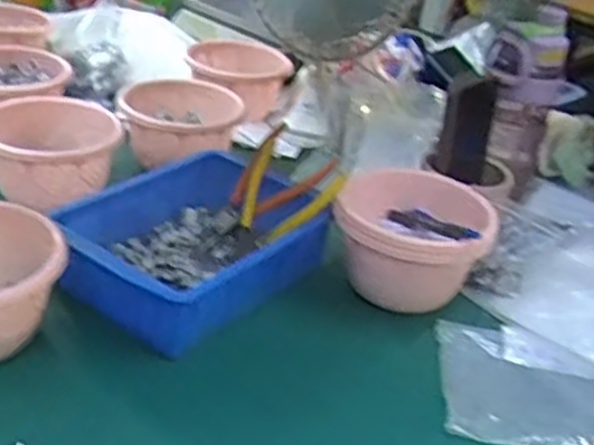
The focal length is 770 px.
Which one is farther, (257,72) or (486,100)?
(257,72)

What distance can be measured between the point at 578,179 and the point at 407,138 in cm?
32.4

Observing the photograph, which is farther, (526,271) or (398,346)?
(526,271)

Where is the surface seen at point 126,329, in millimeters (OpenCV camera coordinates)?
(-147, 93, 663)

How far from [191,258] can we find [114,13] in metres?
0.593

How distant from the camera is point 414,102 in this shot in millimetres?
1058

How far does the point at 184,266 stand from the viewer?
76.4 cm

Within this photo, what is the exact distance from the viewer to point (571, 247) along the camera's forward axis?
85.7 centimetres

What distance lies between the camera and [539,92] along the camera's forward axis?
99.6 cm

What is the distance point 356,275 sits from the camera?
0.757 m

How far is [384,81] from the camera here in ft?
3.603

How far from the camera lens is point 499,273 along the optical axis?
0.813m

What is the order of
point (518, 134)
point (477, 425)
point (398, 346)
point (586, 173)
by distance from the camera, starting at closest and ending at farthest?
point (477, 425) → point (398, 346) → point (518, 134) → point (586, 173)

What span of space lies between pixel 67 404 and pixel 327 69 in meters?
0.678

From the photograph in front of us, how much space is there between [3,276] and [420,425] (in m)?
0.387

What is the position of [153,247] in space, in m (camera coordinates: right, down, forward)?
(-0.147, 0.026, 0.784)

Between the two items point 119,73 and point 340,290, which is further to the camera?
point 119,73

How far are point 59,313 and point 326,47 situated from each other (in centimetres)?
52.3

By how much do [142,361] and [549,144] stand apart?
0.703m

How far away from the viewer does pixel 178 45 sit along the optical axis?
1.326m

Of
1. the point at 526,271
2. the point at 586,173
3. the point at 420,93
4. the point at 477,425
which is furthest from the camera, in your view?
the point at 586,173

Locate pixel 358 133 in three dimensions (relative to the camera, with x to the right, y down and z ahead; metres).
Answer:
(0.084, -0.122, 1.056)

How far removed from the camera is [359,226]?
0.714 meters
